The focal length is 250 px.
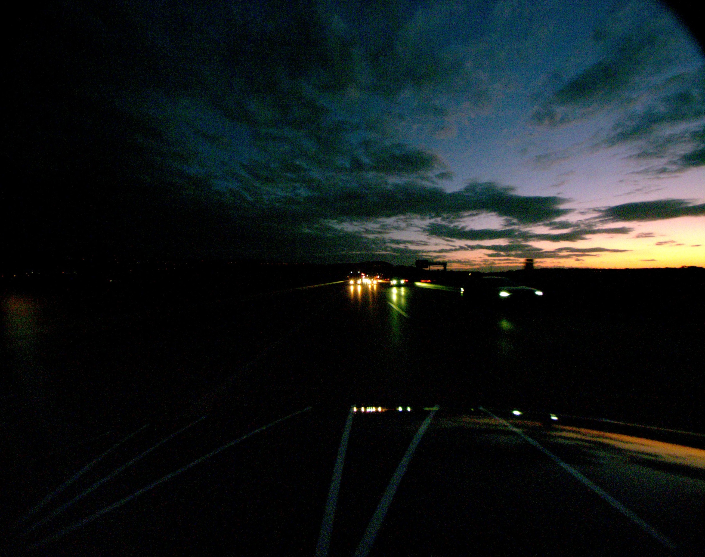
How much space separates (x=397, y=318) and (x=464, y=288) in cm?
689

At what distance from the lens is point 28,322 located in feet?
53.1

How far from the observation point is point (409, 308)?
13.0m

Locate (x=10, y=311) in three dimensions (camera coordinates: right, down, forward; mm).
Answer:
(-26854, 2376, 19354)

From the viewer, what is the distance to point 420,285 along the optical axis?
38.8 metres

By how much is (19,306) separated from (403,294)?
33033 millimetres

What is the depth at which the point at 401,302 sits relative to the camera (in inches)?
633

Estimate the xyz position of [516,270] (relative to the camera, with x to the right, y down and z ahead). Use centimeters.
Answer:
(2948, -202, 4480)

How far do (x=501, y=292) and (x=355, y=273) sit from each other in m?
52.9

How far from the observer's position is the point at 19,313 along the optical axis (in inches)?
760

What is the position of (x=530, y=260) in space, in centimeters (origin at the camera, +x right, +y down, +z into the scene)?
(3125, -365, 4390)

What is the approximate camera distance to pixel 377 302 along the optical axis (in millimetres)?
16538

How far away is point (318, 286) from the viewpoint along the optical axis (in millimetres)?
40305

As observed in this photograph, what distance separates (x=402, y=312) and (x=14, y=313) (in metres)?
29.8

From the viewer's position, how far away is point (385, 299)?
61.2 ft

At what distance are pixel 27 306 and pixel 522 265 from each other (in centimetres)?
6233

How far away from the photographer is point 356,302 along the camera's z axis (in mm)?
16864
